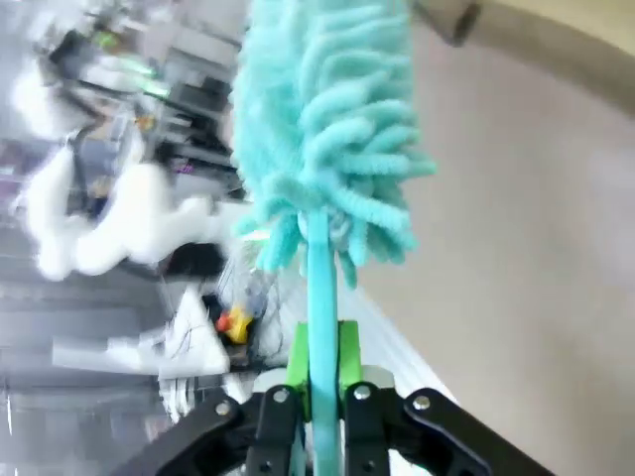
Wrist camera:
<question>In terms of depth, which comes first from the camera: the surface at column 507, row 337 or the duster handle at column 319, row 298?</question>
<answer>the duster handle at column 319, row 298</answer>
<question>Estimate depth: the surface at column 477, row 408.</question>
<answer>397 mm</answer>
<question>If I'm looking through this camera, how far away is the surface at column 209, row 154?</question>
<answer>2294 mm</answer>
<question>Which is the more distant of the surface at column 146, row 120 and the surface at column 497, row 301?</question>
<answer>the surface at column 146, row 120</answer>
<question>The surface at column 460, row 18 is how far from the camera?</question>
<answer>439 mm</answer>
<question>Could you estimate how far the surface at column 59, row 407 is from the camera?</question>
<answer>2554 mm</answer>
